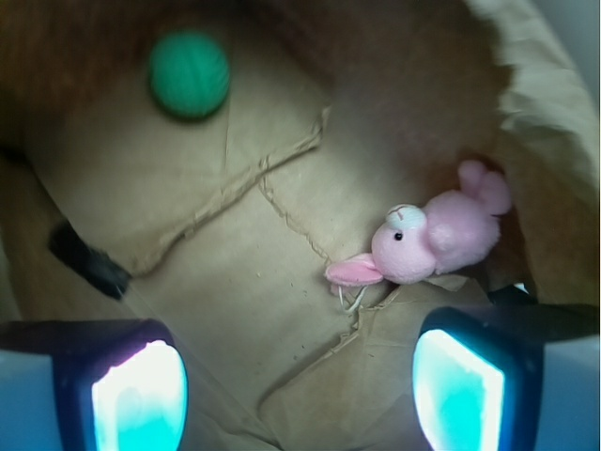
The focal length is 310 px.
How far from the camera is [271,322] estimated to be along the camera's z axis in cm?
17.0

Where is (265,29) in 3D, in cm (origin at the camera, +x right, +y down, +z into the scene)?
(-1.2, -11.8, 17.8)

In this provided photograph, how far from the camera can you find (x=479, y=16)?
7.8 cm

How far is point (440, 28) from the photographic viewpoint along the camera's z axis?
0.116 meters

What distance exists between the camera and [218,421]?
0.522 ft

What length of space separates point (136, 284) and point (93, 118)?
0.300ft

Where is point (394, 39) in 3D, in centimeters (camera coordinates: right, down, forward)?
(5.0, -8.7, 13.7)

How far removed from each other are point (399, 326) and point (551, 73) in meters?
0.142

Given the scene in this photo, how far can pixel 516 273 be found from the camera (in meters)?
0.168

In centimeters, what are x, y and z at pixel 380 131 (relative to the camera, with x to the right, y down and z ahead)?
(5.5, -5.7, 17.7)

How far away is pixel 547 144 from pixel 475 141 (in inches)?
2.36

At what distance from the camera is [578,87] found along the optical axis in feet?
0.266

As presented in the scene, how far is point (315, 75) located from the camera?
0.180 meters

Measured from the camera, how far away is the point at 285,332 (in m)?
0.171

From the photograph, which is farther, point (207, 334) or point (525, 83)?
point (207, 334)

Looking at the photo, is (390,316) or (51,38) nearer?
(51,38)

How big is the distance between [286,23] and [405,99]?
0.080 meters

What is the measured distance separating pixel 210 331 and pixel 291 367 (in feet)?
0.161

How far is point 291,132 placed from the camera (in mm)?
179

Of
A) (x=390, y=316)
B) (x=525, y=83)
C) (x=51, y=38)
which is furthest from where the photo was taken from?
(x=390, y=316)

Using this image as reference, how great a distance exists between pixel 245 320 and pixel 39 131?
0.151 metres

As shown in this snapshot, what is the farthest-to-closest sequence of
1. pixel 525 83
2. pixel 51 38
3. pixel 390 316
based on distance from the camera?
pixel 390 316, pixel 51 38, pixel 525 83
